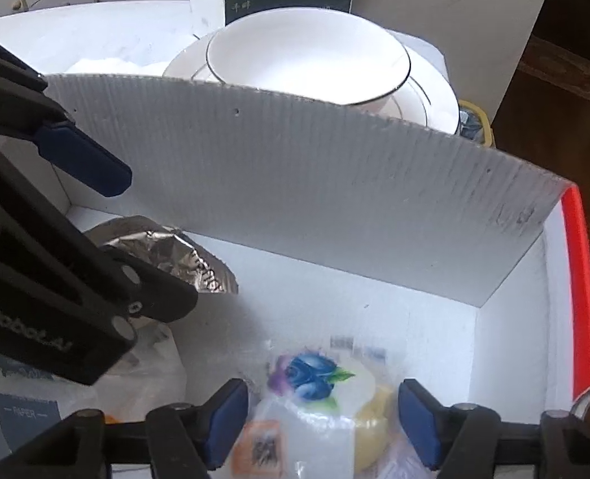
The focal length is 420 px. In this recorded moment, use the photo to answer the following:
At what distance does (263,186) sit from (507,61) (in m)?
1.10

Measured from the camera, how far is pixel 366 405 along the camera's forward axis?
11.2 centimetres

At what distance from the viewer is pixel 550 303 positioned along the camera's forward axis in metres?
0.13

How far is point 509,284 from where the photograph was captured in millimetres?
187

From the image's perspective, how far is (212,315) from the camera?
0.713 ft

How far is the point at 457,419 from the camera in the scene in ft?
0.29

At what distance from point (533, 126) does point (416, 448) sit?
1.90 meters

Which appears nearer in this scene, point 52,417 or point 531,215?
point 52,417

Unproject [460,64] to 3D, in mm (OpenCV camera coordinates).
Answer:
(450, -506, 1049)

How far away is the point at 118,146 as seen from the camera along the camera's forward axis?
0.20 metres

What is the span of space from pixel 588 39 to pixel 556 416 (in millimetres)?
2964

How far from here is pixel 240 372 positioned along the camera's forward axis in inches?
7.84

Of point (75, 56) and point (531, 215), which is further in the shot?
point (75, 56)

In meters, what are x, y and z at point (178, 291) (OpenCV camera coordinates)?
(-0.041, 0.018, 0.144)

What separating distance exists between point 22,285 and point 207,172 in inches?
5.53

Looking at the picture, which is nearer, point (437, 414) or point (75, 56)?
point (437, 414)

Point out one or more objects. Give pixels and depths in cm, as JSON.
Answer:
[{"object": "blueberry packet", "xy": [317, 402], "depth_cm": 11.3}, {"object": "box", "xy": [514, 266], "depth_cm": 18.6}]

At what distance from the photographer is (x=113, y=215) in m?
0.25
